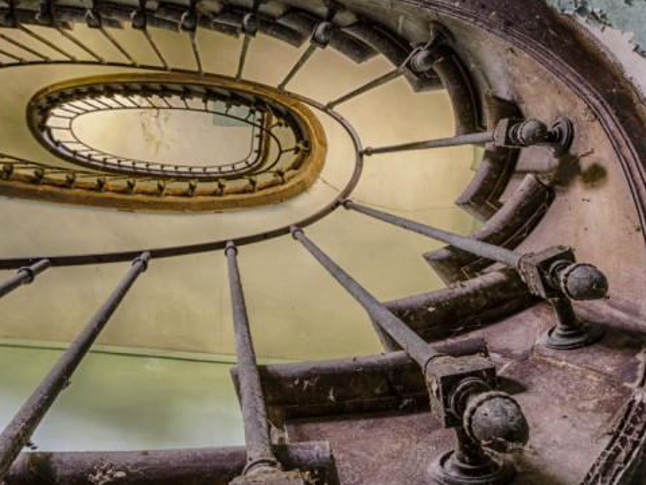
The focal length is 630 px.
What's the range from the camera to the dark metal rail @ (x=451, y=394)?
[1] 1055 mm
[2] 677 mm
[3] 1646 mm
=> [2] 677 mm
